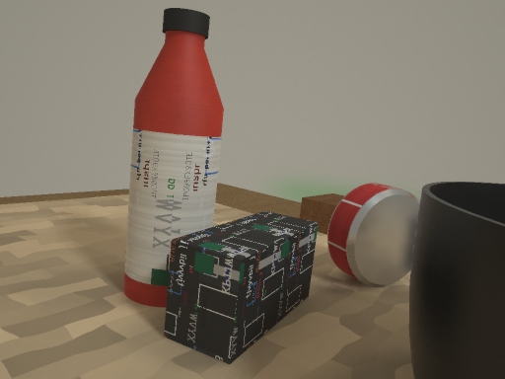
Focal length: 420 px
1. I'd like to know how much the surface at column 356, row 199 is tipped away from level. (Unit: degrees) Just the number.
44
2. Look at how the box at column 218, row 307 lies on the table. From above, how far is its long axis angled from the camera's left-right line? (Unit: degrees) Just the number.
61
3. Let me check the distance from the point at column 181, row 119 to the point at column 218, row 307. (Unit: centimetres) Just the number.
11.4
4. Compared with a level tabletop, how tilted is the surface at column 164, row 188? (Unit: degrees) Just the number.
90
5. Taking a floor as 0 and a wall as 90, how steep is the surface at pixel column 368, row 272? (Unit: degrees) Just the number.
89
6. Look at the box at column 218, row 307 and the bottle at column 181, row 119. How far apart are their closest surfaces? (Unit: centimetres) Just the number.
1.3
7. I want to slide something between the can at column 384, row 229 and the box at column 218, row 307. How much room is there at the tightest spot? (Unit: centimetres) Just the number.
3.4
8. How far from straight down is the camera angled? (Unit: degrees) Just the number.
81
